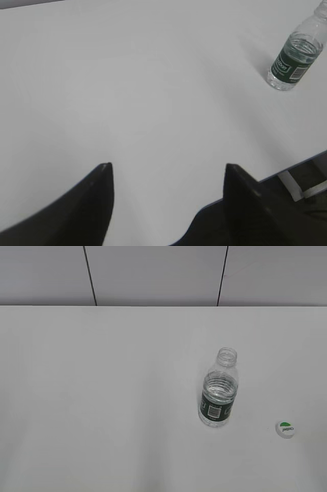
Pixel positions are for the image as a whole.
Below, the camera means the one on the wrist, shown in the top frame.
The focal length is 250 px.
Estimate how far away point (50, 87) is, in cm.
46.1
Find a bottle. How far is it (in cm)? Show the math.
Pixel: (293, 64)
Edges: (289, 35), (317, 57)
Size in pixels = √((317 - 289)² + (57 - 35)²) = 36 px
Real size ≈ 5.9 cm
Depth = focal length × real size / size in pixels = 250 × 5.9 / 36 = 41.0 cm
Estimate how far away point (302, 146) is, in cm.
43.6
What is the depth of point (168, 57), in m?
0.545
